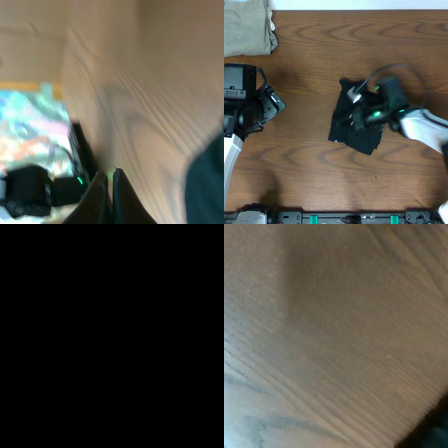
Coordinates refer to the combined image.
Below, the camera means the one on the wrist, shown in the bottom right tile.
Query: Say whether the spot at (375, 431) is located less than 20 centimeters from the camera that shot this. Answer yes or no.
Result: no
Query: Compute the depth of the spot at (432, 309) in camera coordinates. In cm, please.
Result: About 32.0 centimeters from the camera.
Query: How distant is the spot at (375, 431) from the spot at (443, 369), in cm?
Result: 10.2 centimeters
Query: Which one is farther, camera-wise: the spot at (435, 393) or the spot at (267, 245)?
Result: The spot at (435, 393) is further away.
